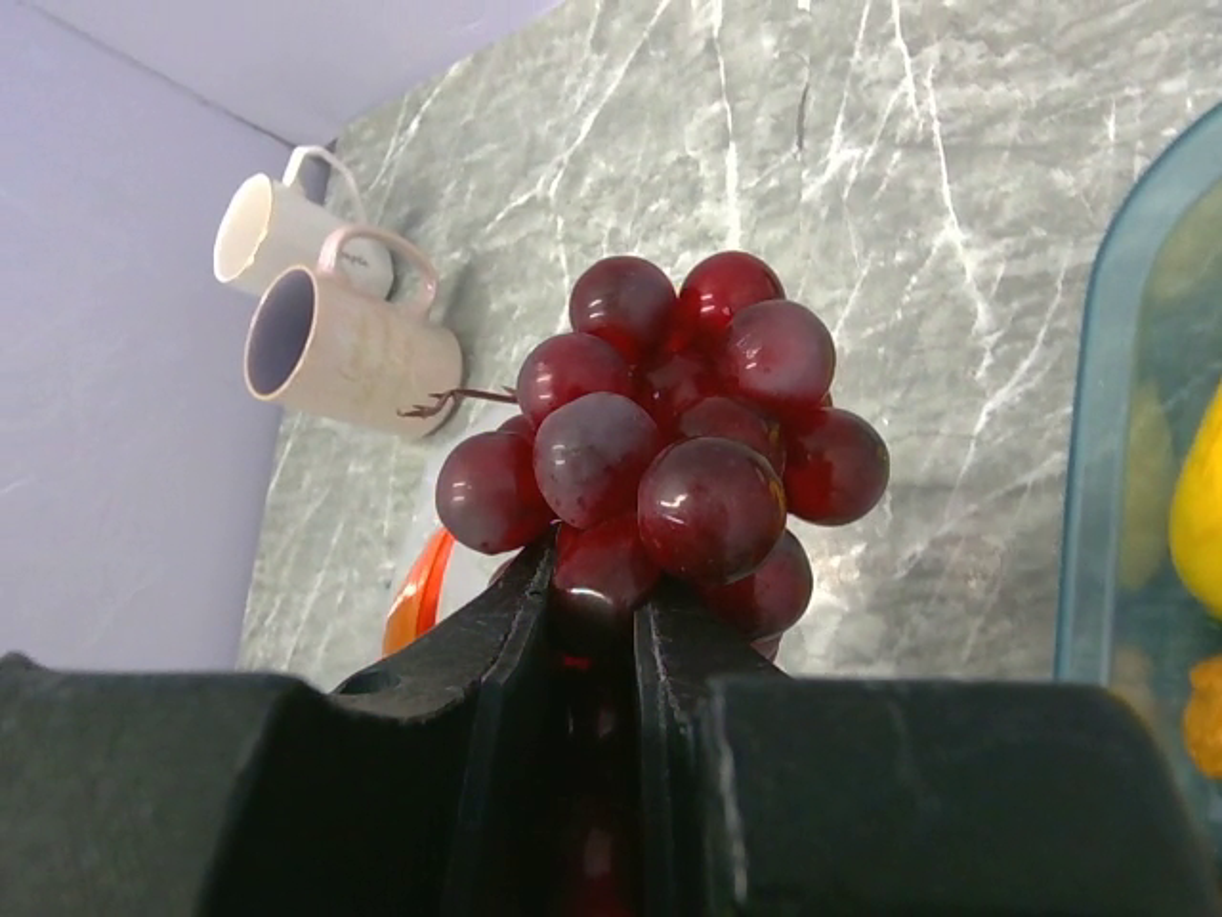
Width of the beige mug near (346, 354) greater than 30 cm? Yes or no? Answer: No.
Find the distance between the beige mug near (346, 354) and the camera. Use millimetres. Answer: 451
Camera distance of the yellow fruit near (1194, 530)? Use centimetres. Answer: 21.5
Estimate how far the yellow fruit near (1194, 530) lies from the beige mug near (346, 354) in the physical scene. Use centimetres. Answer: 41.6
